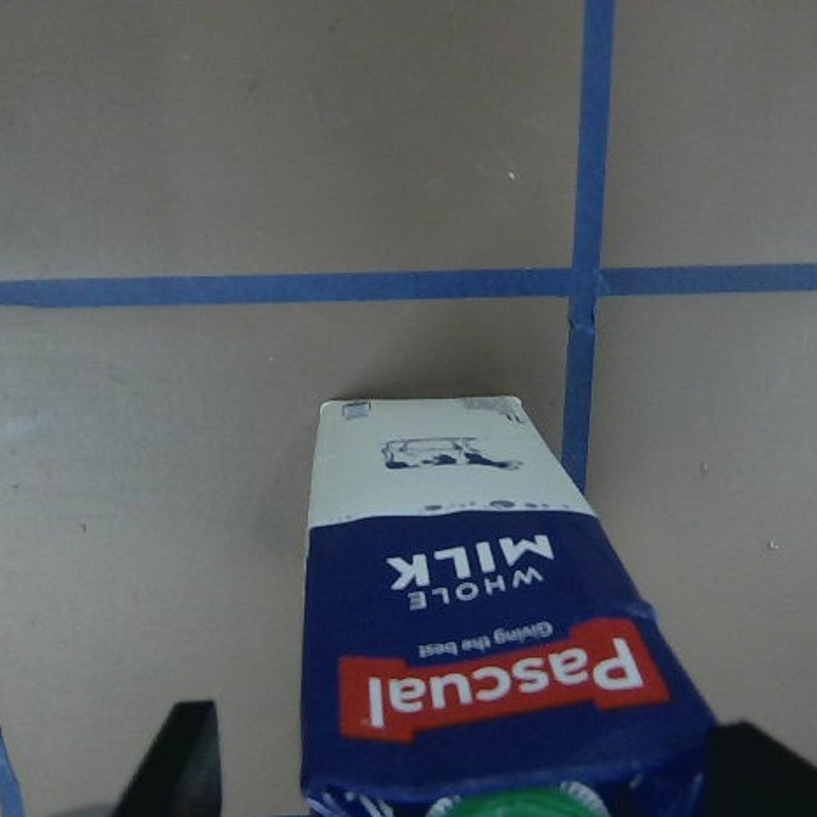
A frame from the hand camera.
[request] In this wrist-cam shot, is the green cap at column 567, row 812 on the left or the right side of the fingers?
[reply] right
